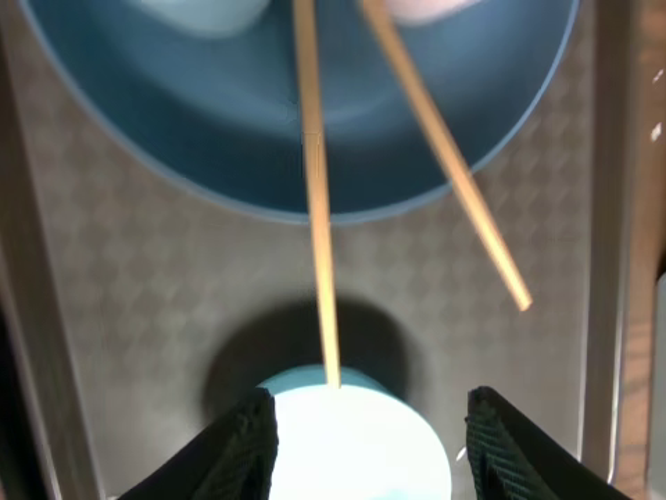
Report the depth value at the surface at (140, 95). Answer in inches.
I'd estimate 7.1in.
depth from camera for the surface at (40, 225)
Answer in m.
Roughly 0.209m from the viewpoint.
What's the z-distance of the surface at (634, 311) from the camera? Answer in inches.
Around 10.0in.
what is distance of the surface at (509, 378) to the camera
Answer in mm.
The surface at (509, 378) sits about 251mm away.
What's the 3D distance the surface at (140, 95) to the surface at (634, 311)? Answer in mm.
It's about 282mm.
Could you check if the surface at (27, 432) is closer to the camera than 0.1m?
Nope.
